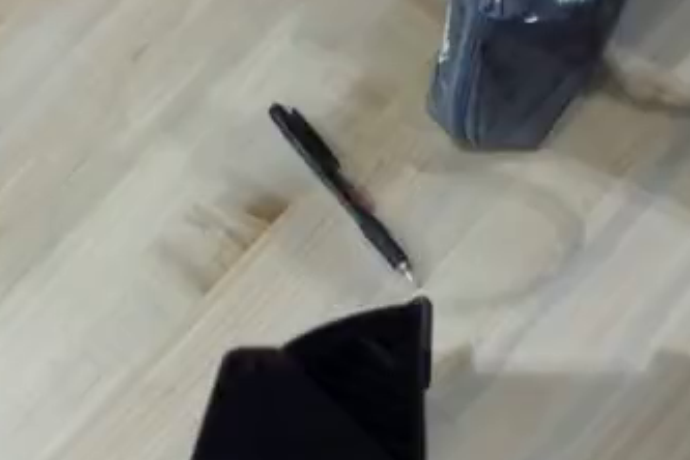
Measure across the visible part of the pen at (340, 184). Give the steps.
Actual span ≈ 13.5 cm
Opposite edges: (276, 104), (414, 275)
Span in the image = √((414 - 276)² + (275 - 104)²) = 220 px
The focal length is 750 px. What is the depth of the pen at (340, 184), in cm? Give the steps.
Depth = focal length · actual span / span in the image = 750 · 13.5 / 220 = 46.0 cm
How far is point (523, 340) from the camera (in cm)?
42.5
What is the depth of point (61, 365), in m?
0.441
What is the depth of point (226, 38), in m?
0.472
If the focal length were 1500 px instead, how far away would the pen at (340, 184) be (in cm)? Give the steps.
Depth = focal length · actual span / span in the image = 1500 · 13.5 / 220 = 92.0 cm
